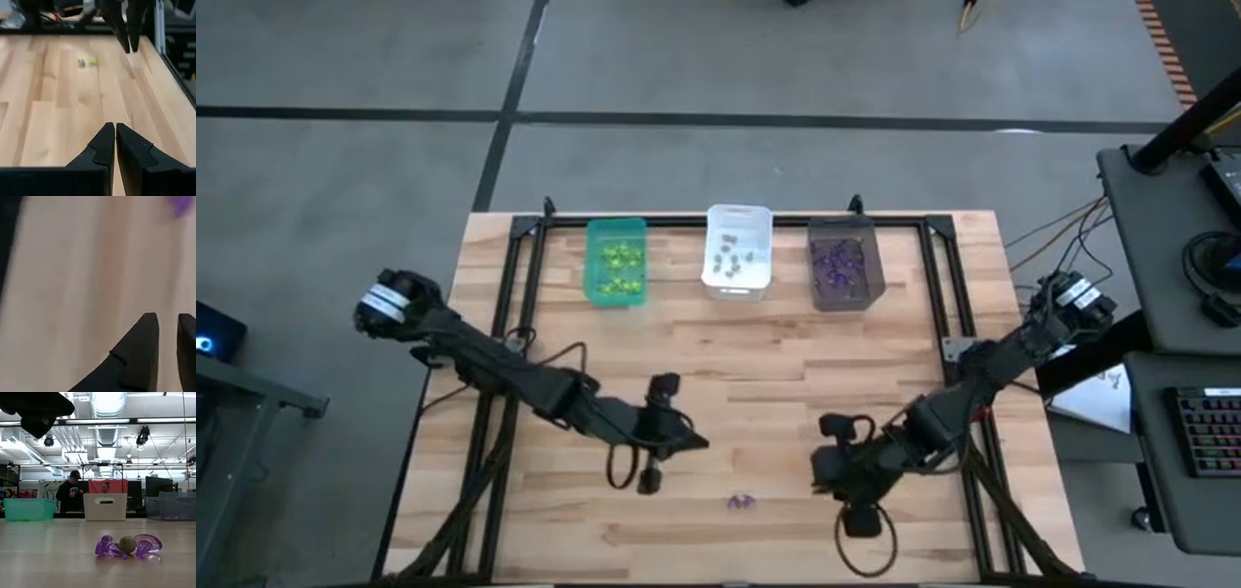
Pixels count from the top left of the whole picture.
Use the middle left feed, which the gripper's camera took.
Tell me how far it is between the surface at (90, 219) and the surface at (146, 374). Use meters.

0.20 meters

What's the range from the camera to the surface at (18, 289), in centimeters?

26 centimeters

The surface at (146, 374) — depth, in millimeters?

66 millimeters

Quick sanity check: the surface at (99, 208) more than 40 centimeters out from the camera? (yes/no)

No

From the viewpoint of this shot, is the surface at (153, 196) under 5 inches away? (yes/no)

No

